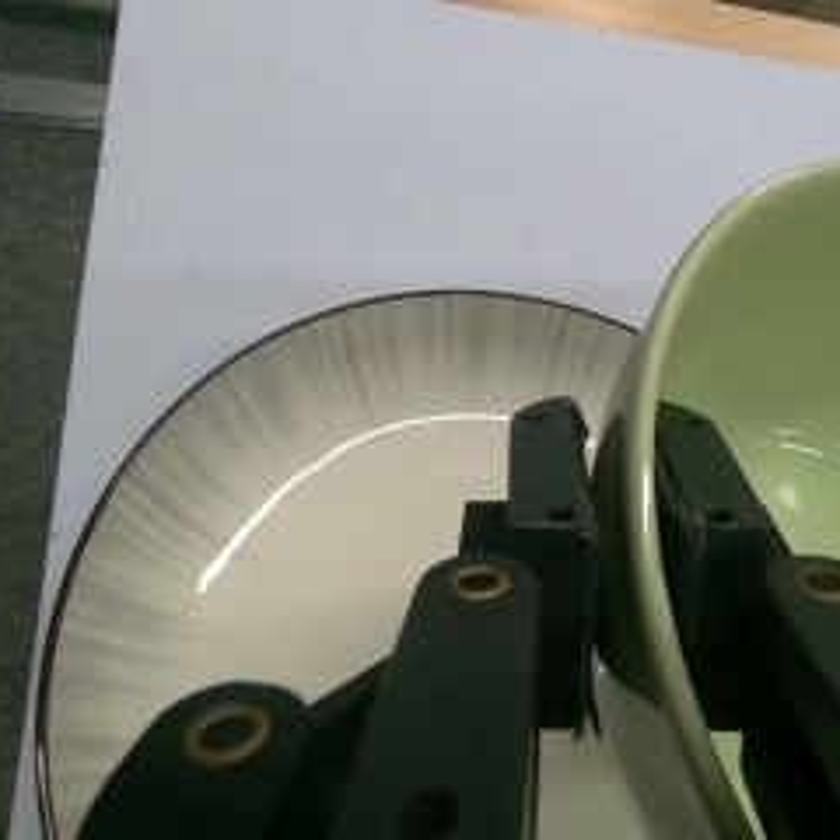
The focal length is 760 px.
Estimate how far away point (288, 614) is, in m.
0.17
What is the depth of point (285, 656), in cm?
16.3
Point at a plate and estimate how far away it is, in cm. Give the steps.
Pixel: (278, 516)
Edges: (39, 790), (497, 294)
Size in the image = sqrt((497 - 39)^2 + (790 - 294)^2) = 675 px
Actual size: about 14.3 cm
Depth = focal length * actual size / size in the image = 760 * 14.3 / 675 = 16.1 cm
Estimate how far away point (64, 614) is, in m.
0.13
